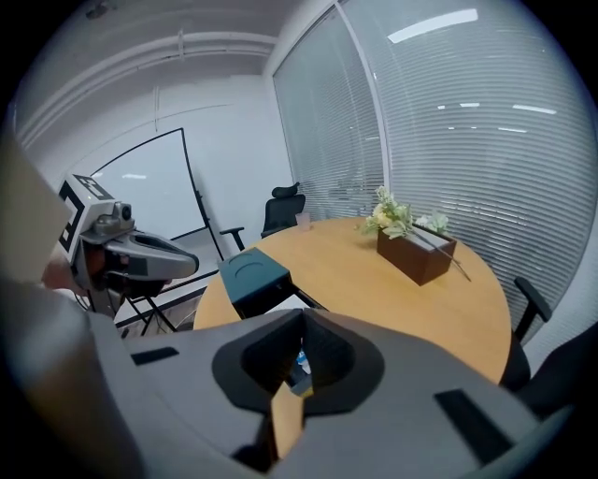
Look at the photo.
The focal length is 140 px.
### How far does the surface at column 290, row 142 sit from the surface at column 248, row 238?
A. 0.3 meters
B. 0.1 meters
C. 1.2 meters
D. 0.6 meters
C

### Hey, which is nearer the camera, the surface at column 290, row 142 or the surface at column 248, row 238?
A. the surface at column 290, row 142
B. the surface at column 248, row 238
A

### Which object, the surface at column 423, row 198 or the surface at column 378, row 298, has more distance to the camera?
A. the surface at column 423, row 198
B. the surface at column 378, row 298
A

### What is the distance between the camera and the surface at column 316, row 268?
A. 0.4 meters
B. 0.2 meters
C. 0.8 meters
A

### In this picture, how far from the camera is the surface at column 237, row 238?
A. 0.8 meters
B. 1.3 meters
B

